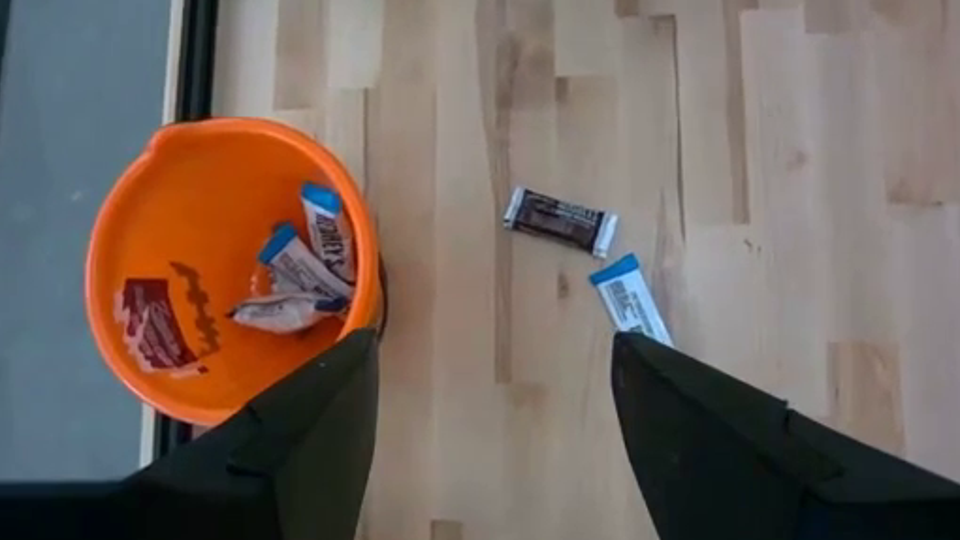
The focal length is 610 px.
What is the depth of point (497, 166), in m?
0.453
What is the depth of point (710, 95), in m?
0.435
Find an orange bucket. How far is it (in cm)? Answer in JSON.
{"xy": [204, 194], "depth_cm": 39.4}
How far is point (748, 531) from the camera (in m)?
0.068
